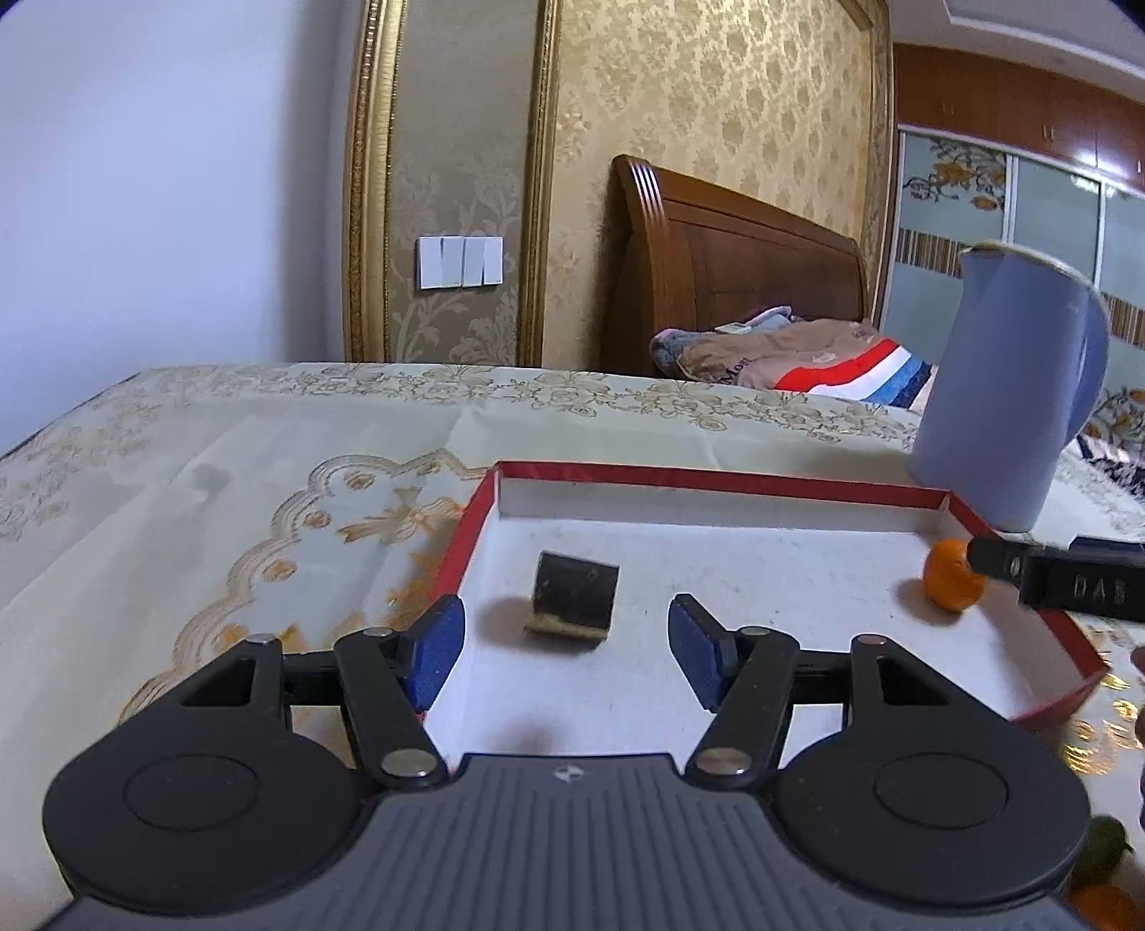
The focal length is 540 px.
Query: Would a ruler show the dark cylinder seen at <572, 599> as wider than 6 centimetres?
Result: no
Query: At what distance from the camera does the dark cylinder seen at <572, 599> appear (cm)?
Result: 21.3 centimetres
